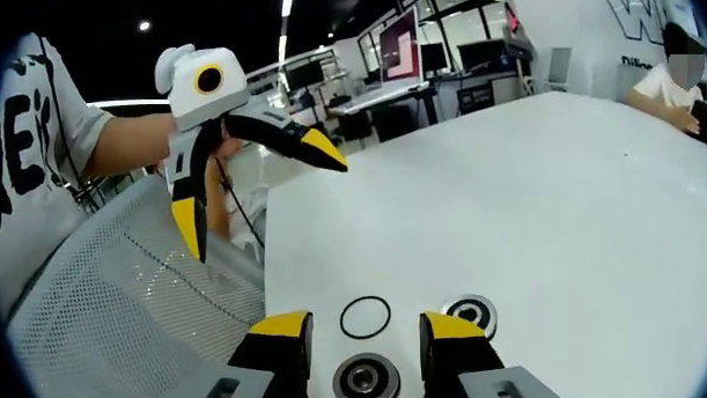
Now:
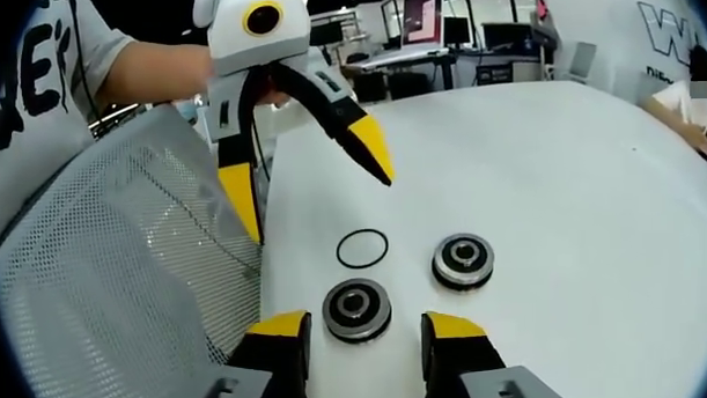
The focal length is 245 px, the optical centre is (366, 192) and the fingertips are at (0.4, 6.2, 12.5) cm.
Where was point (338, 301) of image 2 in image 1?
[348, 377]
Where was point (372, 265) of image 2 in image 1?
[376, 334]
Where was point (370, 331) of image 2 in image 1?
out of view
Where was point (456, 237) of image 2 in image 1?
[458, 300]
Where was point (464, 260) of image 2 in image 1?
[468, 320]
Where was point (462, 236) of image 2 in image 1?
[463, 298]
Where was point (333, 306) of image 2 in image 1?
[344, 382]
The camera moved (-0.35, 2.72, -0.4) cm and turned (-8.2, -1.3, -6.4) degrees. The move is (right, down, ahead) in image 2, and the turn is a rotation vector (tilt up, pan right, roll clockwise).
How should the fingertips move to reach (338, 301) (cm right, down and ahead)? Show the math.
Match in image 1: (348, 377)
Lens distortion: too large to triangulate
Depth by eye: about 14.0 cm
Right of the camera: about -1.7 cm
Down from the camera: about 6.7 cm
From the fingertips = (right, down, depth) - fingertips = (-1.7, 6.7, 14.0) - (0.4, 6.2, 12.5) = (-2.1, 0.5, 1.5) cm
Between the fingers? maybe
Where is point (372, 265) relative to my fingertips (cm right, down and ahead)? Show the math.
Match in image 1: (376, 334)
Lens distortion: too large to triangulate
Depth by eye: about 18.2 cm
Right of the camera: about 0.4 cm
Down from the camera: about 5.6 cm
From the fingertips = (right, down, depth) - fingertips = (0.4, 5.6, 18.2) - (0.4, 6.2, 12.5) = (0.0, -0.6, 5.7) cm
Between the fingers? no
